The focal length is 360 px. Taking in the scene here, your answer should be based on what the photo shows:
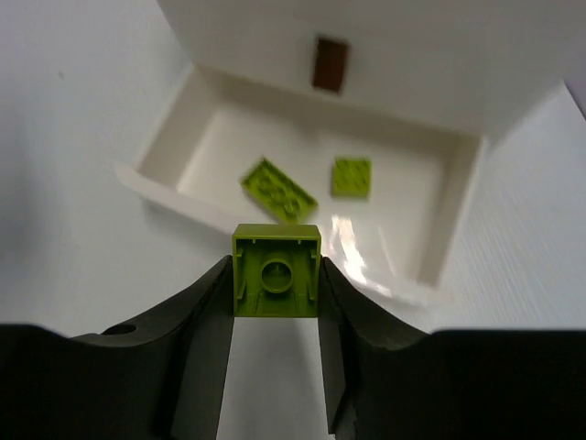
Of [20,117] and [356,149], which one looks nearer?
[356,149]

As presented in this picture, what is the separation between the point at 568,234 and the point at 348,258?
19.0cm

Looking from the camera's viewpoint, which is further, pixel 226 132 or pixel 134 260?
pixel 226 132

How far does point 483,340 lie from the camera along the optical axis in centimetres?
3.3

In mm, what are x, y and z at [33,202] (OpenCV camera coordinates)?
(-256, -23, 350)

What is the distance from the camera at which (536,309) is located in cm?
29.2

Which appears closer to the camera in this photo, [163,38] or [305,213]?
[305,213]

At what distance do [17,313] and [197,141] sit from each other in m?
0.228

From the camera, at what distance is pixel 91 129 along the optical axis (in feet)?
1.197

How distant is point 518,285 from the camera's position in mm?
297

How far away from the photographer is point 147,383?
0.180 ft

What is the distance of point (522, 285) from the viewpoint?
0.297 meters

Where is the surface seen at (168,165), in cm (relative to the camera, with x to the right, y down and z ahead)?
(-11.5, -5.5, 32.7)

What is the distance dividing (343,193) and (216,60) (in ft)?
0.503

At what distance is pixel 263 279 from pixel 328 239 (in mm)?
193

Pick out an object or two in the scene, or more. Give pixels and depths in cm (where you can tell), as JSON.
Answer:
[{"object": "yellow-green lego", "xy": [276, 269], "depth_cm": 13.3}, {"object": "pulled-out bottom drawer", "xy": [458, 203]}]

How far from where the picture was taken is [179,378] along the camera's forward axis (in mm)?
69

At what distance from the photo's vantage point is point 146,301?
31.7 centimetres
